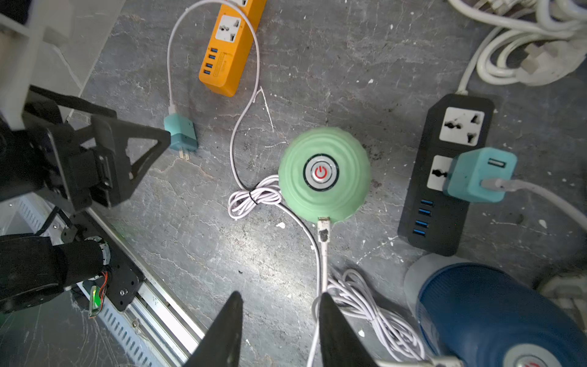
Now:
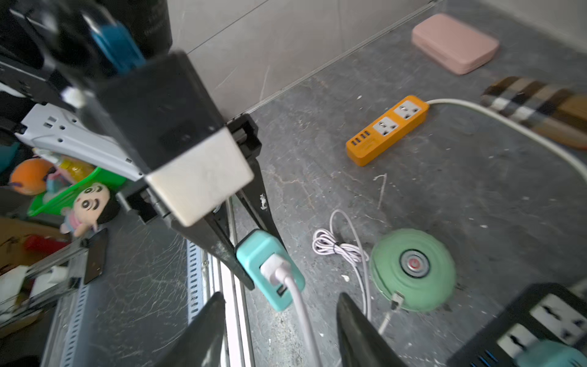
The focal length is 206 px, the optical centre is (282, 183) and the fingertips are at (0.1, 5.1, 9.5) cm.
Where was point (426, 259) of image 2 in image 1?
[329, 157]
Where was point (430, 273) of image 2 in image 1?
[340, 171]
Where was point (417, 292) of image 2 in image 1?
[338, 200]
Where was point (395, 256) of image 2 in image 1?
[297, 178]
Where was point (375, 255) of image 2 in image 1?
[282, 190]
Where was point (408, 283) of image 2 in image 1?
[325, 199]
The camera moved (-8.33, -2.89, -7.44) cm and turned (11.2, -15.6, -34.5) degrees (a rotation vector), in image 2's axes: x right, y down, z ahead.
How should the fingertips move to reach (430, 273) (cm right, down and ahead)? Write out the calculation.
Same point in image 1: (340, 171)
Lens distortion: small
Without the rotation = (340, 171) rotated by (-11.2, 15.6, 34.5) degrees = (389, 269)
Disparity in x = 389 − 430 = -41 px
Pixels from centre = 389 − 282 = 107 px
Depth = (focal length × move right − pixels from centre × move ahead) / disparity = (206 × (-8.33) − 107 × (-7.44)) / (-41) = (-1715.98 − (-796.08)) / (-41) = -919.9 / (-41) = 22.4 cm
Right of the camera ≈ 16.2 cm
Down from the camera ≈ 9.2 cm
From the fingertips = (right, down, depth) − fingertips = (16.2, 9.2, 22.4) − (0.1, 5.1, 9.5) = (16.1, 4.1, 12.9) cm
Between the fingers? no
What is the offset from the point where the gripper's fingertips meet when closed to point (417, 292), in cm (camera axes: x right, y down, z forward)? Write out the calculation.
Same point in image 1: (338, 200)
Lens distortion: small
Without the rotation = (338, 200) rotated by (-11.2, 15.6, 34.5) degrees = (369, 296)
Disparity in x = 369 − 417 = -48 px
Pixels from centre = 369 − 282 = 87 px
Depth = (focal length × move right − pixels from centre × move ahead) / disparity = (206 × (-8.33) − 87 × (-7.44)) / (-48) = (-1715.98 − (-647.28)) / (-48) = -1068.7 / (-48) = 22.3 cm
Right of the camera ≈ 14.7 cm
Down from the camera ≈ 11.0 cm
From the fingertips = (right, down, depth) − fingertips = (14.7, 11.0, 22.3) − (0.1, 5.1, 9.5) = (14.6, 5.9, 12.8) cm
Between the fingers? no
